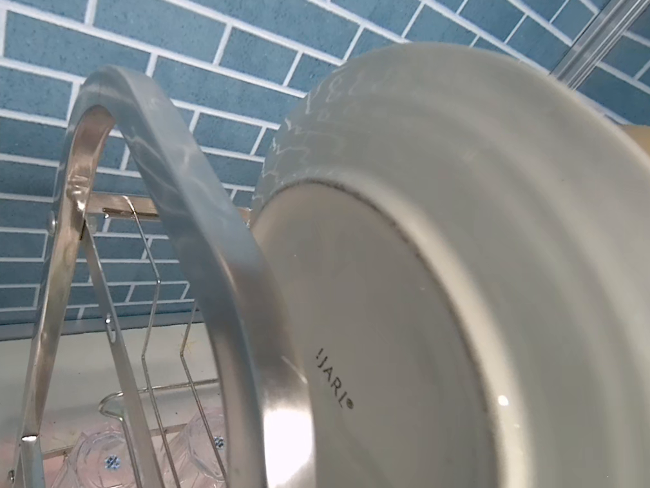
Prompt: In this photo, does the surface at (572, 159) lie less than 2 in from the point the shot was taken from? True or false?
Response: False

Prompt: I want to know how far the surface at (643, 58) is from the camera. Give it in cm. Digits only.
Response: 76.1

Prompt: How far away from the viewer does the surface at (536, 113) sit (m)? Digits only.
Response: 0.103

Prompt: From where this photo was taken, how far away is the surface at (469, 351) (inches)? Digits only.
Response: 4.2

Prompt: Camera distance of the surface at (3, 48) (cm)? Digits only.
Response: 30.5

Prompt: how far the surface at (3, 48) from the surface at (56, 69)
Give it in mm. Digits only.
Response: 41

